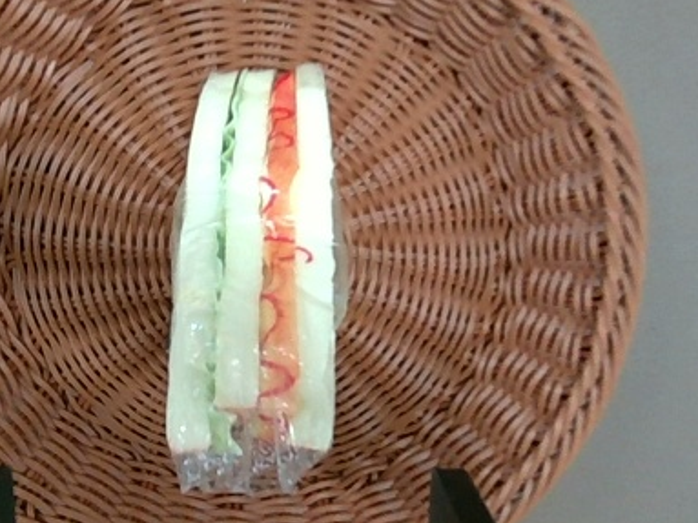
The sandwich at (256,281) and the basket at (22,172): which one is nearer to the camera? The sandwich is the nearer one.
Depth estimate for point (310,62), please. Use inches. Approximately 11.4 inches.
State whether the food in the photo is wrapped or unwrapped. wrapped in clear plastic
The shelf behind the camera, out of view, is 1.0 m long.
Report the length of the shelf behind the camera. 1.0 m
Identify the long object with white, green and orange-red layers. It is a sandwich.
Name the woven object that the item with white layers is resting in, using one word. basket
